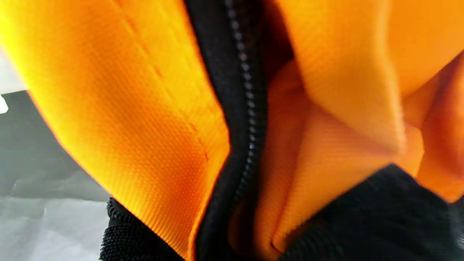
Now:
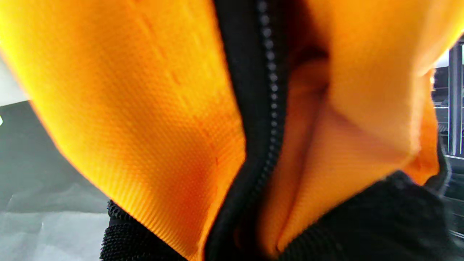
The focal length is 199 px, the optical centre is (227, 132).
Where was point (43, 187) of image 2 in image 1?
[45, 174]
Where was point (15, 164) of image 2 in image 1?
[19, 151]
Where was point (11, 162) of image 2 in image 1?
[14, 149]
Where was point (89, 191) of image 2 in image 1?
[90, 179]
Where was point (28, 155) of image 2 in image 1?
[31, 142]
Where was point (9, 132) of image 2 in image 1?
[12, 121]
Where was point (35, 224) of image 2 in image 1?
[38, 209]
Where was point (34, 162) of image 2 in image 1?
[37, 150]
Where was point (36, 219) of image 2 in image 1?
[38, 204]
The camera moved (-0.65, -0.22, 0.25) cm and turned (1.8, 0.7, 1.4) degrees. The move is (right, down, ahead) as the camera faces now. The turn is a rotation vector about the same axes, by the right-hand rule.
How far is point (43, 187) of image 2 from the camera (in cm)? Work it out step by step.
Same point in image 1: (45, 174)
Lens distortion: small
With the camera's turn undone = (45, 174) rotated by (-1.8, -0.7, -1.4) degrees = (40, 186)
Parallax in x = 40 - 43 = -3 px, too small to triangulate
Estimated depth ≈ 43.5 cm
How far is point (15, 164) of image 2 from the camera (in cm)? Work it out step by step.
Same point in image 1: (19, 151)
Lens distortion: too large to triangulate
Estimated depth ≈ 41.7 cm
